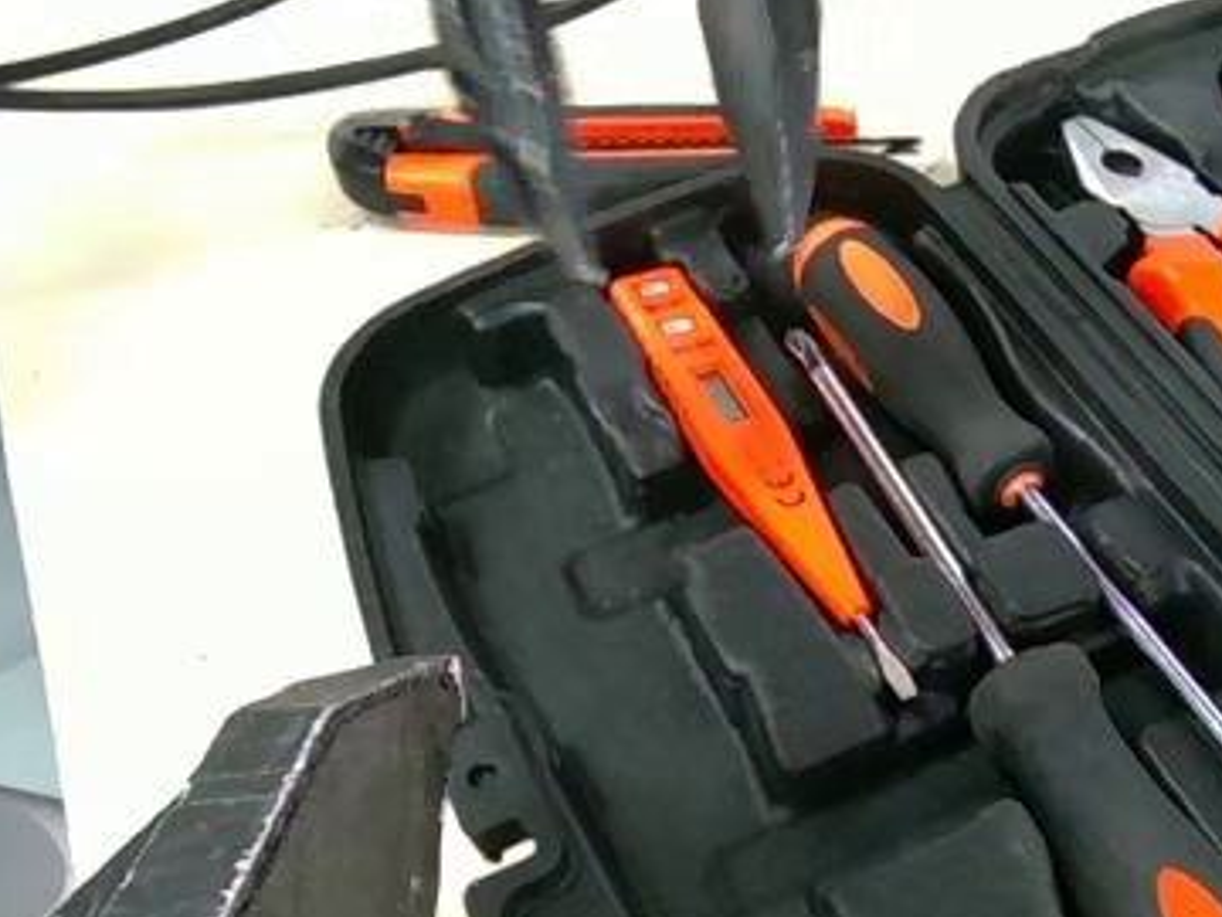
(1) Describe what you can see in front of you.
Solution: An open black tool case sits on a pale surface, with an orange voltage tester and two screwdrivers in its molded slots and a pair of pliers in the other half. A utility knife lies on the surface behind the case, with black cables near it. Dark gripper fingers reach in from the top, and another dark, worn piece juts in from the lower left.
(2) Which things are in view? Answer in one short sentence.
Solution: I can see a black tool case, an orange voltage tester, two screwdrivers, pliers, a utility knife, black cables and dark gripper fingers.
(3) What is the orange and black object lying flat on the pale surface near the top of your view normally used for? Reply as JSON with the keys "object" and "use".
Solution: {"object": "utility knife", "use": "cutting materials such as cardboard, paper or tape"}
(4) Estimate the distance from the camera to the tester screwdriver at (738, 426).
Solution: 26 centimeters.
